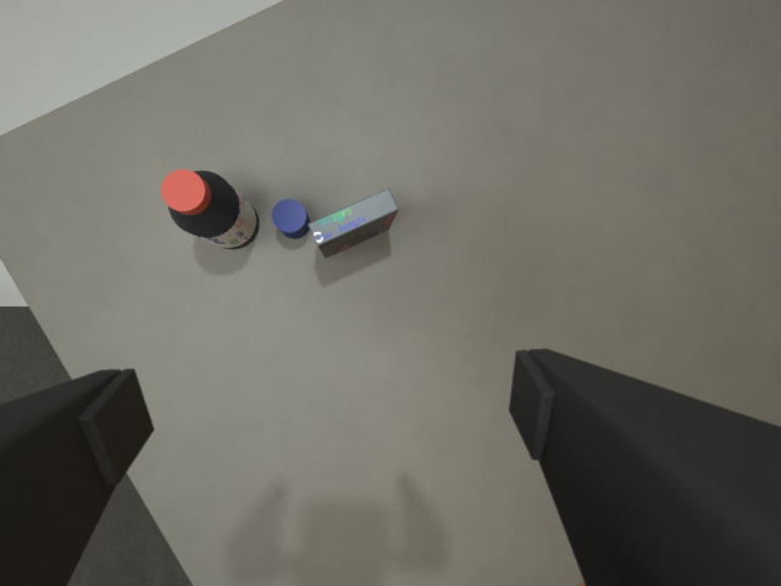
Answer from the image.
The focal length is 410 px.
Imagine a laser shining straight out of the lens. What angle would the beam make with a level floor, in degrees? 85
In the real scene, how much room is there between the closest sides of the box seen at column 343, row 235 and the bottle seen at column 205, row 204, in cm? 6.0
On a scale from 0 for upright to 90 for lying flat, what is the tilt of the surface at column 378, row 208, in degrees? 90
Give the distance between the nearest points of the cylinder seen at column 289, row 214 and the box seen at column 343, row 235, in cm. 1.3
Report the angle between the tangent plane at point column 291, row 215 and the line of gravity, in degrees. 90
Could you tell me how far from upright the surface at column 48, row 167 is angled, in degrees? 90
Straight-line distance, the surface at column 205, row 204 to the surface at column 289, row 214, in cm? 9.1
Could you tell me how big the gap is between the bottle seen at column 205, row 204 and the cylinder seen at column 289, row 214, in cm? 1.9
